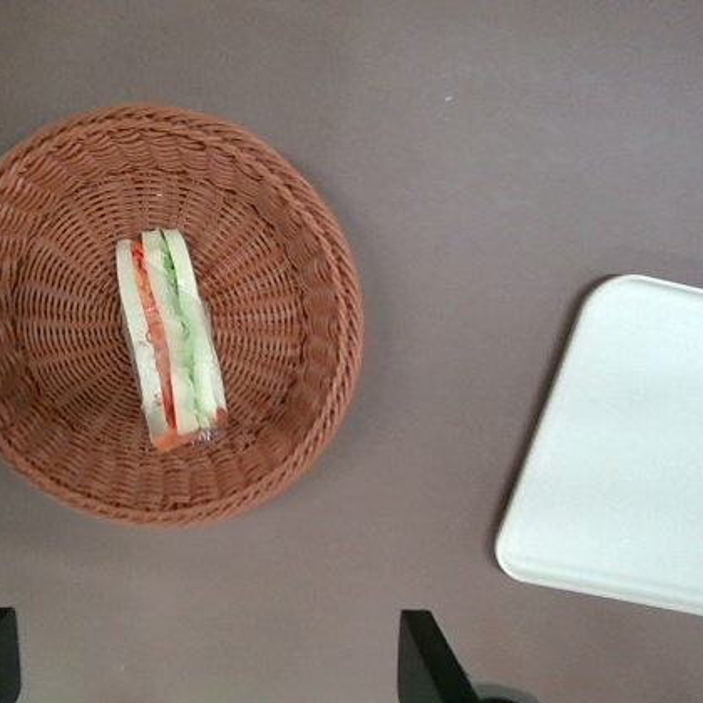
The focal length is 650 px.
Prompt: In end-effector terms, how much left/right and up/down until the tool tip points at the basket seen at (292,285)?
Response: right: 0.04 m, up: 0.09 m

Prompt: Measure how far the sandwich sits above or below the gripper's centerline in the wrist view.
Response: up: 0.04 m

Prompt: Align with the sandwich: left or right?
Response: left

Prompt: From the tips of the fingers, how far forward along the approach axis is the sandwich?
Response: about 0.25 m

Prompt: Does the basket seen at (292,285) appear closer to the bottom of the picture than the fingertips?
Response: no

